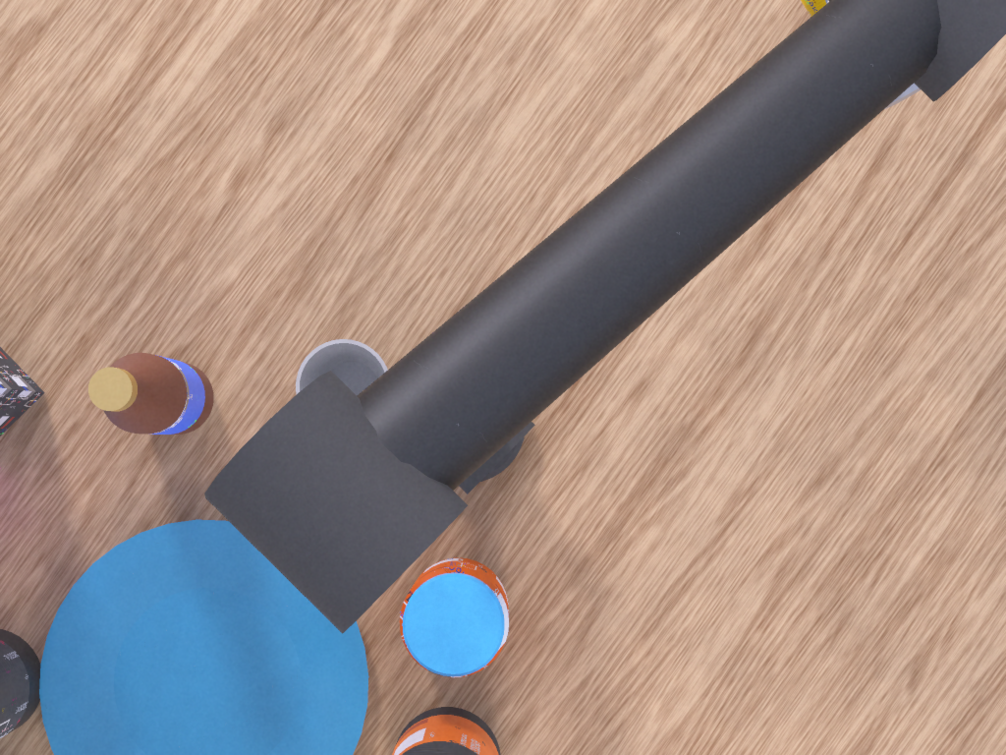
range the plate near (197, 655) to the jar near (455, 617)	25 centimeters.
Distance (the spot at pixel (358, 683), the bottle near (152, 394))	31 centimeters.
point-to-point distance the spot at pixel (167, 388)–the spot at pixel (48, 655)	28 centimeters.
